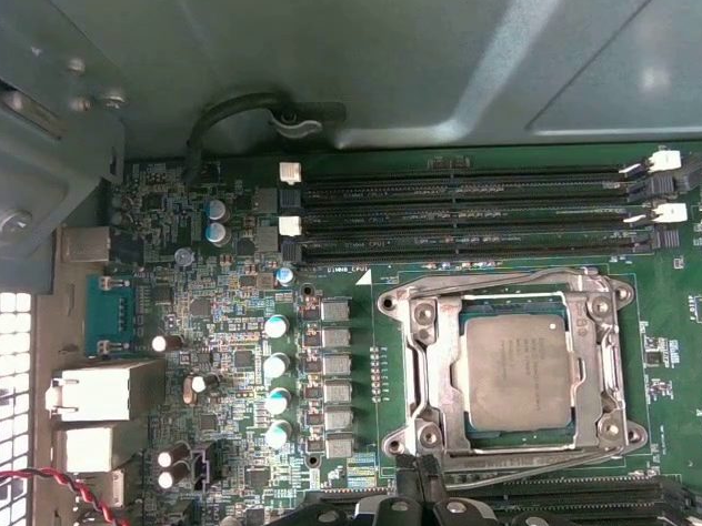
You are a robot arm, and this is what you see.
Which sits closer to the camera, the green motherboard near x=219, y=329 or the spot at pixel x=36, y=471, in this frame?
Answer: The spot at pixel x=36, y=471.
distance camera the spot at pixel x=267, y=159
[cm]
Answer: Approx. 18.2 cm.
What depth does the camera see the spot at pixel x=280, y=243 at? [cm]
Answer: Approx. 17.8 cm.
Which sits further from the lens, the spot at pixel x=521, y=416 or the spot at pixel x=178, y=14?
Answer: The spot at pixel x=521, y=416.
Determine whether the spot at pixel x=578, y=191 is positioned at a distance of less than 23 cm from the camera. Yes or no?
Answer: Yes.
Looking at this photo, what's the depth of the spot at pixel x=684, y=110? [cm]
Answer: Approx. 16.0 cm.
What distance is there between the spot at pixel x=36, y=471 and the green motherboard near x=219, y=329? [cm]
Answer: Approx. 7.4 cm.
